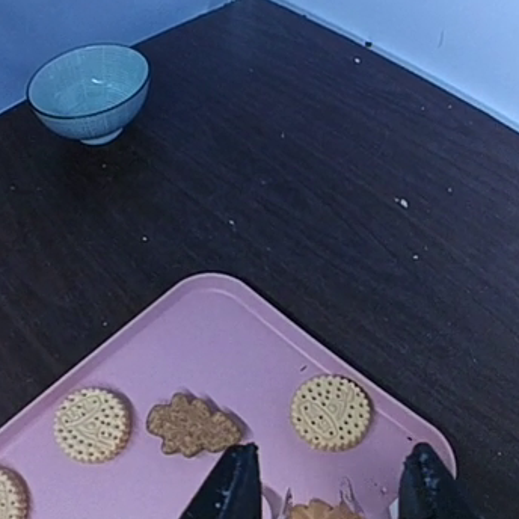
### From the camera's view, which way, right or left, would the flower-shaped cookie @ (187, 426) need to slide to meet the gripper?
right

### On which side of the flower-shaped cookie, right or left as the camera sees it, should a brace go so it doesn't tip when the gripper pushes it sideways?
left

